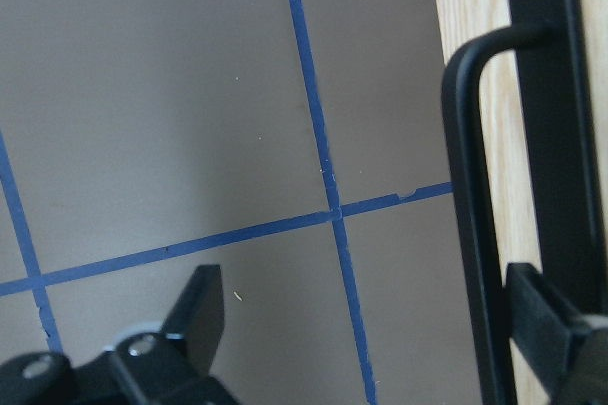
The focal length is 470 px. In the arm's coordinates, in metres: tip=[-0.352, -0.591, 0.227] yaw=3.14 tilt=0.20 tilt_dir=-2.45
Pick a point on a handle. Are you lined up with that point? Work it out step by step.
Handle: at (470, 175)
Going straight down, the gripper lands at: (306, 188)
Error right in the picture ~ 0.028 m
Error up in the picture ~ 0.036 m
Picture right, in the arm's axes = (cos(yaw), sin(yaw)) = (cos(3.14), sin(3.14)) = (-1.000, 0.002)
Picture up, in the arm's axes = (-sin(yaw), cos(yaw)) = (-0.002, -1.000)
Move = error right * picture right + error up * picture up = 0.028 * (-1.000, 0.002) + 0.036 * (-0.002, -1.000) = (-0.028, -0.036) m
Target = tip + move = (-0.352, -0.591) + (-0.028, -0.036) = (-0.380, -0.627) m
Distance to move = sqrt((-0.028)**2 + (-0.036)**2) = 0.046 m
Lined up (within 0.02 m)? 0.046 >= 0.02, so no
